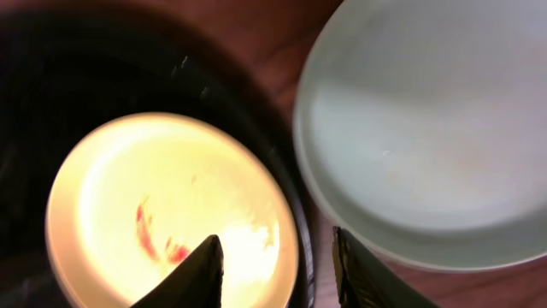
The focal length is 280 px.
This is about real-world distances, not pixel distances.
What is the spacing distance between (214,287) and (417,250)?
0.162 metres

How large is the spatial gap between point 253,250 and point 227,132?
8.8 cm

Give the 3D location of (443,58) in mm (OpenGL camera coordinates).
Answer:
(105, 58, -168)

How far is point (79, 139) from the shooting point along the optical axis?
211mm

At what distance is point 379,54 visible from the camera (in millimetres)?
171

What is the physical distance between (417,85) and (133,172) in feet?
0.668

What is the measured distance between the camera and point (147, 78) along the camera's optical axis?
0.640 feet

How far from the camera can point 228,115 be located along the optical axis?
0.624 feet

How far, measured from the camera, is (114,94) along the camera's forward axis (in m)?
0.200

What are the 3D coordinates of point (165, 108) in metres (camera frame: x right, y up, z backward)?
(-0.075, 0.032, -0.196)

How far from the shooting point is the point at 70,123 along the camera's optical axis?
209 mm

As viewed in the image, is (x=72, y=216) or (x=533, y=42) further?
(x=72, y=216)

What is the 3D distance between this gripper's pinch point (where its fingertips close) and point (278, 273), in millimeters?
120

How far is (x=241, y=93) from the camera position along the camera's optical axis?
0.192 m

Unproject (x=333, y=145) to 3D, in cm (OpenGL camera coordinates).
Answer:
(4.2, 0.5, -18.5)

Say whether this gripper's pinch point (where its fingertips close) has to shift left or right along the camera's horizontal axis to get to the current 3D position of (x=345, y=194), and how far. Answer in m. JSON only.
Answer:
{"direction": "right", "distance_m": 0.052}

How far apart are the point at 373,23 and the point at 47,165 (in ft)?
0.858

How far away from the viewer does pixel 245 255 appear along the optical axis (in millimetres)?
205

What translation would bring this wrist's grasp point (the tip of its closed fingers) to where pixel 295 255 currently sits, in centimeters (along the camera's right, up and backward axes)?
(1.7, -3.8, -10.2)

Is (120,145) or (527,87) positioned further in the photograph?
(120,145)

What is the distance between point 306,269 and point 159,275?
0.116 m

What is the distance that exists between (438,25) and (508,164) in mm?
98

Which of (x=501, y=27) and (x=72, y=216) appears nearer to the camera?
(x=501, y=27)

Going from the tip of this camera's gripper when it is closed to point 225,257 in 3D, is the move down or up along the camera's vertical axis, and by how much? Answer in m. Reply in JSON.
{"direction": "down", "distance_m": 0.043}

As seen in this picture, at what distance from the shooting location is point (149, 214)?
0.683 ft
